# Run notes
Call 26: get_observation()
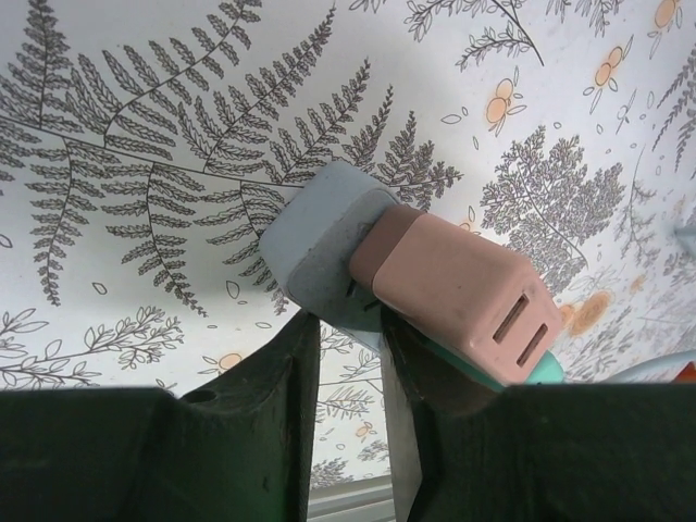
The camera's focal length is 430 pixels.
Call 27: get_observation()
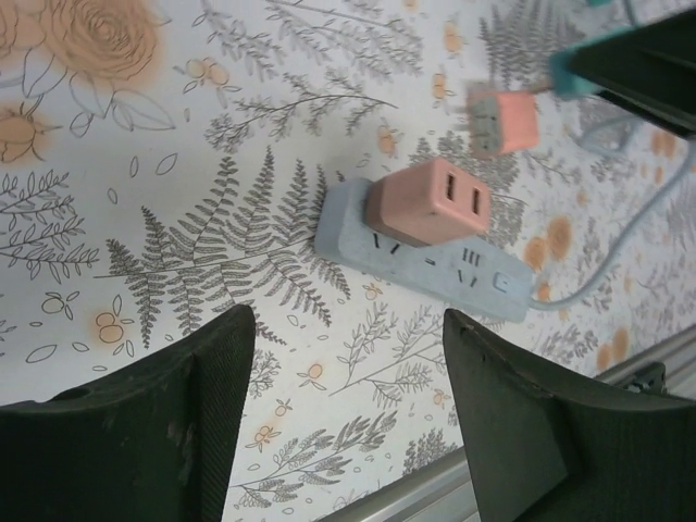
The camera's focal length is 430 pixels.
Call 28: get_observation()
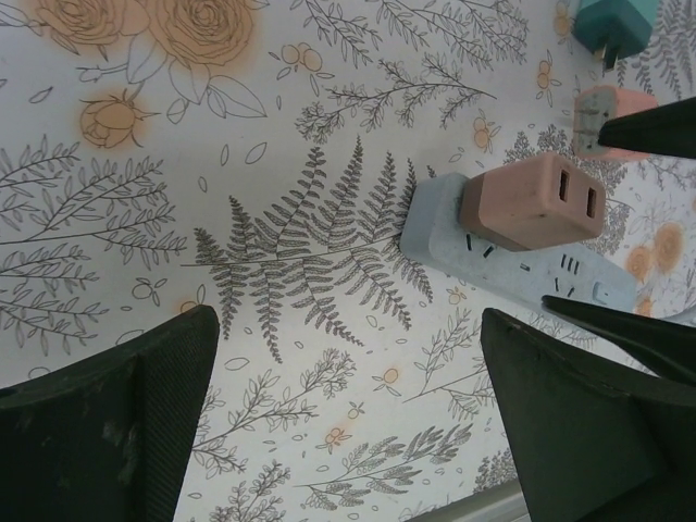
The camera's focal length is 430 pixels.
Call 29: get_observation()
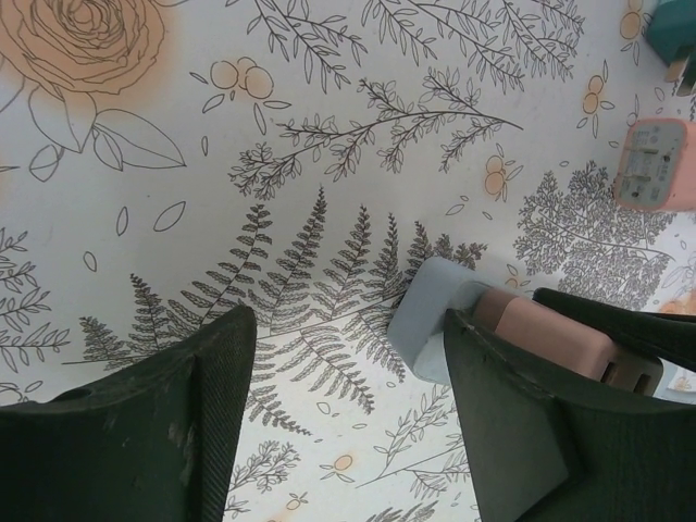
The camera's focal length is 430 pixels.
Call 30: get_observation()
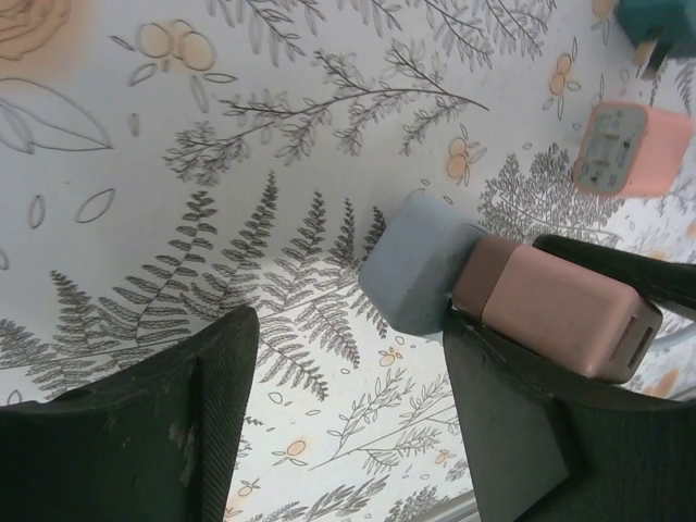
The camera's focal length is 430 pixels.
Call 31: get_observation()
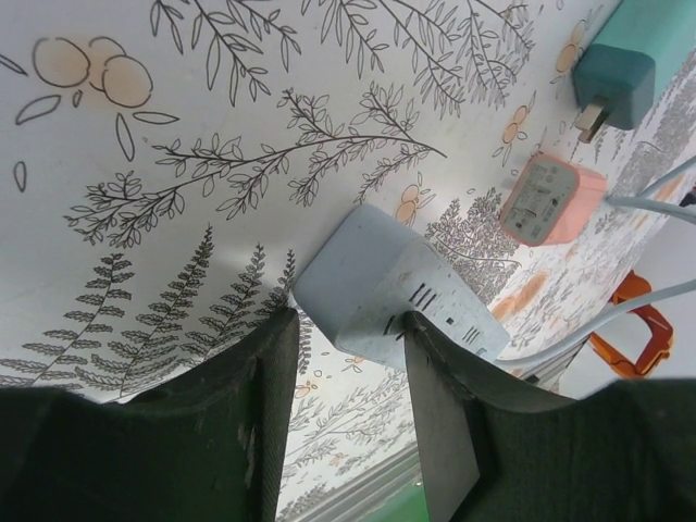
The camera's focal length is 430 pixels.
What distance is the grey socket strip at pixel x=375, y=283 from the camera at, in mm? 129 millimeters
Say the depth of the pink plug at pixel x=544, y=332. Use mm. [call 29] 125 millimeters
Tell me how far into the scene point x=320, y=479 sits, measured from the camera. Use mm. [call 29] 189 millimeters
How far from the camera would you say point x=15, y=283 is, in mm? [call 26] 112 millimeters
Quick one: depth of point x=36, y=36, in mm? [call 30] 97 millimeters
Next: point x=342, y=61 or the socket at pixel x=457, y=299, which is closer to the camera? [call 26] the socket at pixel x=457, y=299
